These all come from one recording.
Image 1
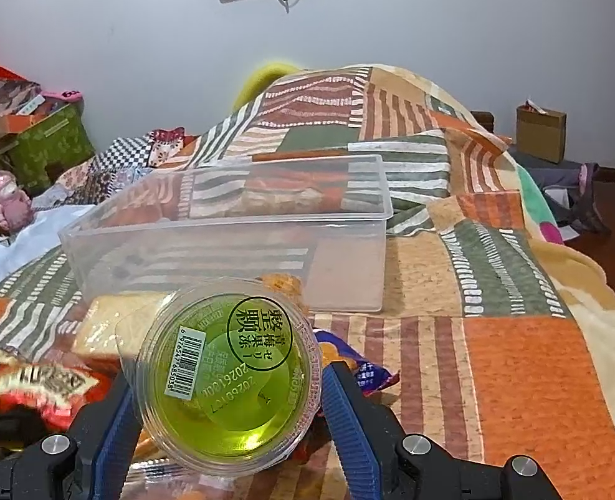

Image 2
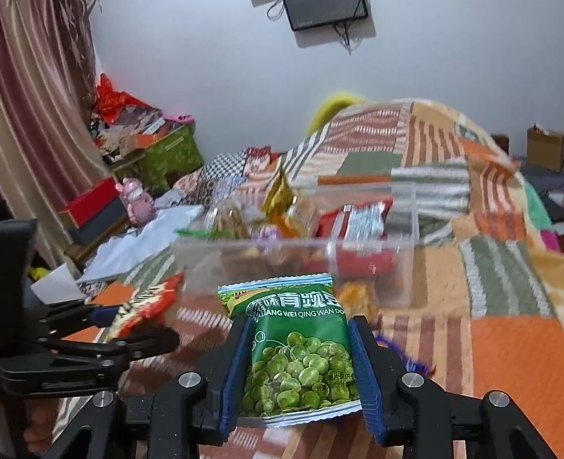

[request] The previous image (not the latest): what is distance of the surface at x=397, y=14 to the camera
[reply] The depth is 4.2ft.
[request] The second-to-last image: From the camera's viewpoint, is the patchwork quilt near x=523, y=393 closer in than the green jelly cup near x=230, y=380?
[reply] no
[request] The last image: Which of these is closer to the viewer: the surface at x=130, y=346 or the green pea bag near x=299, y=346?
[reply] The nearer one is the green pea bag near x=299, y=346.
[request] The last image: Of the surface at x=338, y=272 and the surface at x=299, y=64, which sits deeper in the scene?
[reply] The farther one is the surface at x=299, y=64.
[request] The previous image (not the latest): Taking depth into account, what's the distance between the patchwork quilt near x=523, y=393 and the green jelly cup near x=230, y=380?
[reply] That's roughly 0.6ft.
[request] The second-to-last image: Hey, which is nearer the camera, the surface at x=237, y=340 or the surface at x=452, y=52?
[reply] The surface at x=237, y=340 is nearer the lens.
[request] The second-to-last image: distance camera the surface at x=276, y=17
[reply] Roughly 4.4ft.
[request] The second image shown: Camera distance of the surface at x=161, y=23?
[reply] About 4.7ft from the camera.
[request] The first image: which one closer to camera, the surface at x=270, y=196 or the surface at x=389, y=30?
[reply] The surface at x=270, y=196 is nearer.
